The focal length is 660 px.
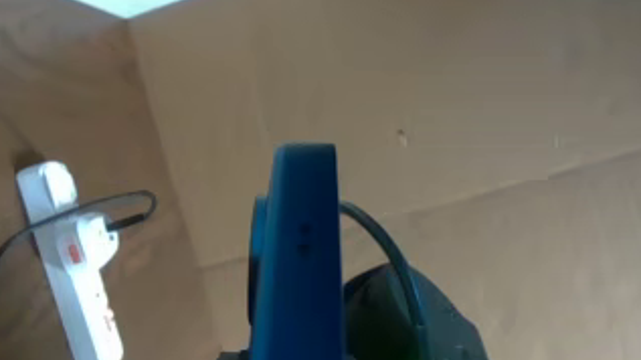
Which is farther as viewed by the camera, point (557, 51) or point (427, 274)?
point (427, 274)

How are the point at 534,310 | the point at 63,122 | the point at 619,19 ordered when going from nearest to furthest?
the point at 63,122 < the point at 619,19 < the point at 534,310

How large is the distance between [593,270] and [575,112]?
0.230 meters

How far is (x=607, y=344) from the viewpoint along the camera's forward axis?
97.7cm

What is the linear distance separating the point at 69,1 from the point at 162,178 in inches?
11.72

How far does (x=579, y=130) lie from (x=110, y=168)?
0.649 metres

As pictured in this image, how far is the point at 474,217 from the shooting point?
3.220ft

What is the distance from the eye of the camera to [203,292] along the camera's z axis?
104.9 cm

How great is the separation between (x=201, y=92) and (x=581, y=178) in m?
0.579

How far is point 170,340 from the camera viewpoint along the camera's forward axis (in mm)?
865

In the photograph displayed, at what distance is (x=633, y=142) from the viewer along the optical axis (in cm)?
94.0

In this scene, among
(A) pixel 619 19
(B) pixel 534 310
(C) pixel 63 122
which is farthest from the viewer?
(B) pixel 534 310

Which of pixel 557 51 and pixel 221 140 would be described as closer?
pixel 557 51

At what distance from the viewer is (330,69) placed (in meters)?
0.985

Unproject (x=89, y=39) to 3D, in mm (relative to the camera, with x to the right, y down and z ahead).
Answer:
(-310, -189, 864)

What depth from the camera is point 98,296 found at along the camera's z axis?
0.645 metres

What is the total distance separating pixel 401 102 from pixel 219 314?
440mm

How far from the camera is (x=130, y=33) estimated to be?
102.9 cm

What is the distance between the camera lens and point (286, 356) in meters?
0.075

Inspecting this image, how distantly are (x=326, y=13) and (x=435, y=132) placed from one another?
0.240 metres

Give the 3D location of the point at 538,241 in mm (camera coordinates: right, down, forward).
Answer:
(317, 89, 974)

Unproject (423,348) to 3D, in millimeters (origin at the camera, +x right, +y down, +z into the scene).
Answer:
(41, 68, 269)
